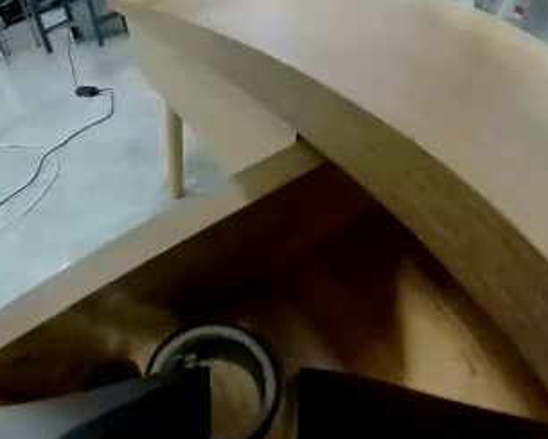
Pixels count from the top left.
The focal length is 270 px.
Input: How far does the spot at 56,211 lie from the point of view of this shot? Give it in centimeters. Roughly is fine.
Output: It's about 61 centimeters away.
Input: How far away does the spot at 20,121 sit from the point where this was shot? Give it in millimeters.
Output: Approximately 923 millimeters.
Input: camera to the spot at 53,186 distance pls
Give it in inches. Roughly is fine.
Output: Approximately 26 inches.
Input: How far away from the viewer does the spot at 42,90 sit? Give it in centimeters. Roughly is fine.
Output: 113 centimeters, roughly.
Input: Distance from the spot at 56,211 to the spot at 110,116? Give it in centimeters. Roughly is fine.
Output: I get 50 centimeters.
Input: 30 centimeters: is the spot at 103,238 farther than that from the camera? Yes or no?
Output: Yes
